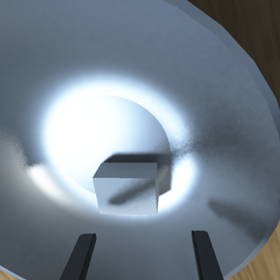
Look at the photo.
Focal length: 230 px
3D dist the block at x=127, y=188 to the bowl at x=117, y=107: 47 mm
3D dist point x=162, y=196 to point x=265, y=16: 115 mm
3D dist point x=150, y=65 to point x=263, y=128: 57 mm
3D dist point x=115, y=255 to point x=195, y=105: 115 mm
the bowl at x=117, y=107 depth value: 128 mm
lens-to-point x=115, y=255 distance: 155 mm
point x=265, y=16 z-depth: 101 mm
